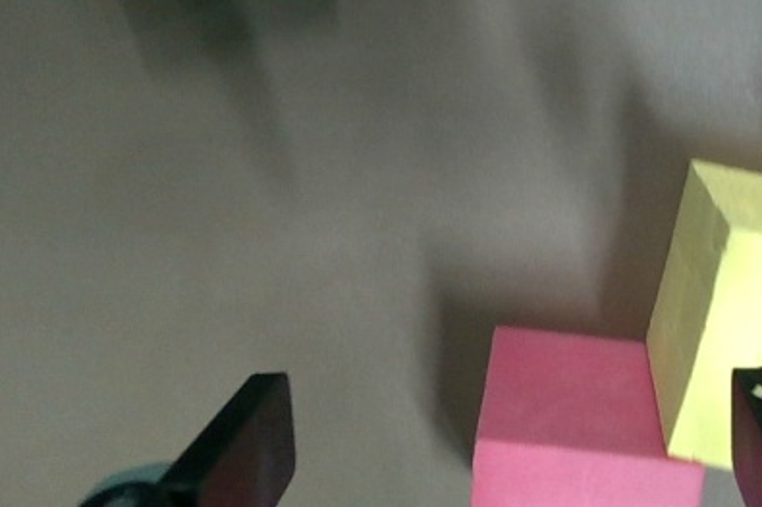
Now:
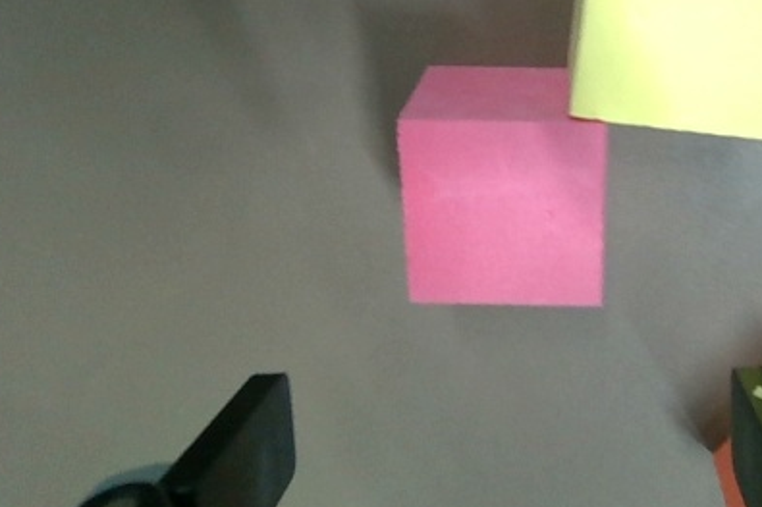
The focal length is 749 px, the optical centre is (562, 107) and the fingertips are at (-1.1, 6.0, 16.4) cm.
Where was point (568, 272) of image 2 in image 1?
out of view
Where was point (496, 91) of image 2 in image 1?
[575, 385]
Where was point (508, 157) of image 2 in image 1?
[591, 488]
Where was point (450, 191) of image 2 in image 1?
out of view
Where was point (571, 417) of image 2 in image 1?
out of view
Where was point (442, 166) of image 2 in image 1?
[517, 491]
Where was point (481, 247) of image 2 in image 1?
out of view
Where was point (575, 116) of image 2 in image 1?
[673, 455]
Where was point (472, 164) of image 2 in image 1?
[550, 492]
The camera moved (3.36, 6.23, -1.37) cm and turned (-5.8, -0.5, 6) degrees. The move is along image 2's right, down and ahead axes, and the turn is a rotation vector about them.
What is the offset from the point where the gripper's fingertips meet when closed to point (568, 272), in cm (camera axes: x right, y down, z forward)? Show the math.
Match in image 1: out of view, so can't triangulate
Estimated depth ~ 22.3 cm
Right of the camera = (x - centre x) * depth / focal length = (568 - 562) * 22.3 / 749 = 0.2 cm
Down from the camera = (y - centre y) * depth / focal length = (272 - 107) * 22.3 / 749 = 4.9 cm
Offset = (right, down, depth) - fingertips = (0.2, 4.9, 22.3) - (-1.1, 6.0, 16.4) = (1.3, -1.1, 5.9) cm
Would closing now pinch that exact spot? no
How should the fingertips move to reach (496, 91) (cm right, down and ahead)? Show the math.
Match in image 1: (575, 385)
Lens distortion: small
With the camera's turn undone = (575, 385) rotated by (5.8, 0.5, -6) degrees = (605, 299)
Disparity in y = 299 - 91 = 208 px
Pixels from centre = 299 - 107 = 192 px
Depth = (focal length * move down - pixels from centre * move ahead) / disparity = (749 * 6.23 - 192 * (-1.37)) / 208 = (4666.27 - (-263.04)) / 208 = 4929.31 / 208 = 23.7 cm
Right of the camera = (x - centre x) * depth / focal length = (496 - 562) * 23.7 / 749 = -2.1 cm
Down from the camera = (y - centre y) * depth / focal length = (91 - 107) * 23.7 / 749 = -0.5 cm
Offset = (right, down, depth) - fingertips = (-2.1, -0.5, 23.7) - (-1.1, 6.0, 16.4) = (-1.0, -6.5, 7.3) cm
Would closing now pinch that exact spot? no
